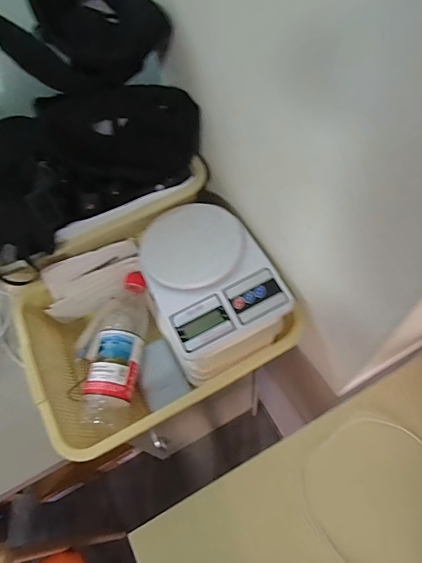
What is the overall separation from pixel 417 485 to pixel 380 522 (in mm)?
67

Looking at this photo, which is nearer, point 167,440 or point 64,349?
point 64,349

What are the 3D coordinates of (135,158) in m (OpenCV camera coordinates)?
(-0.109, -0.178, 0.556)

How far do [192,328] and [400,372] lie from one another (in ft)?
1.045

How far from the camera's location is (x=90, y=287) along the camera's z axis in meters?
0.582

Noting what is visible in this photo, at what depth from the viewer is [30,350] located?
0.509 meters

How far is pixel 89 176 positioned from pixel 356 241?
36.4cm

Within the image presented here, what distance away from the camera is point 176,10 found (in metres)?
0.461

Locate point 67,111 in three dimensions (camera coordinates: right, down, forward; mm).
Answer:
(-190, -225, 507)

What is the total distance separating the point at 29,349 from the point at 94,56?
0.392m

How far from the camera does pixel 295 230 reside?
43.1 centimetres

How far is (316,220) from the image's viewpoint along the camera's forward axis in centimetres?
38.2

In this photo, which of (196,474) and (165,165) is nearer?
(165,165)

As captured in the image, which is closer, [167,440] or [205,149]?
[205,149]

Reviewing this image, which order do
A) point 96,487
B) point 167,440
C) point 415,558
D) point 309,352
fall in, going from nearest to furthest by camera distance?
point 415,558 → point 309,352 → point 167,440 → point 96,487

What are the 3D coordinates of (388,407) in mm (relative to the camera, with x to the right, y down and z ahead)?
(250, 177, 542)

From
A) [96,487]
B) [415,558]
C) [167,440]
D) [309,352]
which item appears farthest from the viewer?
[96,487]

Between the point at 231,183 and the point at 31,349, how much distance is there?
0.359 metres

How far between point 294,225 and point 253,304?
0.384 feet

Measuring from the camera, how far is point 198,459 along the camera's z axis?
121.0 centimetres

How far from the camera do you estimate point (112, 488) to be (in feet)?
3.744

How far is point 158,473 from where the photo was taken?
46.61 inches

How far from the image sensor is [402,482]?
486 mm
